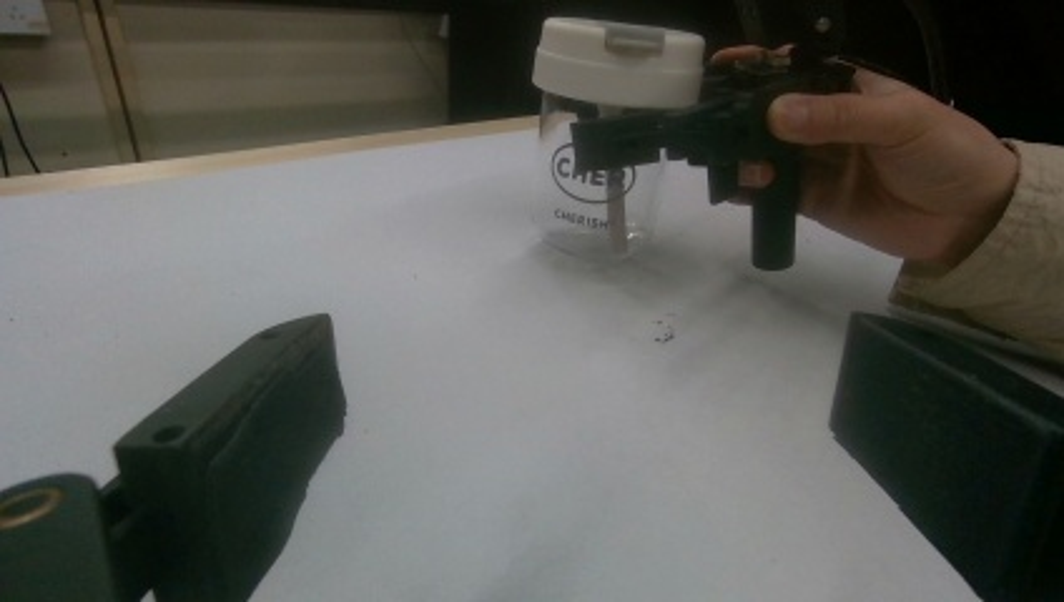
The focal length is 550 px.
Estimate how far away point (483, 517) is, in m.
0.162
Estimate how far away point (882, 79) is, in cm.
24.9
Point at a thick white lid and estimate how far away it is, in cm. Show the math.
Pixel: (608, 63)
Endpoints: (538, 54), (702, 75)
Size in pixels = sqrt((702 - 538)**2 + (75 - 54)**2) = 165 px
True size ~ 7.7 cm
Depth = focal length * true size / size in pixels = 550 * 7.7 / 165 = 25.7 cm
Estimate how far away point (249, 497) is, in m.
0.065
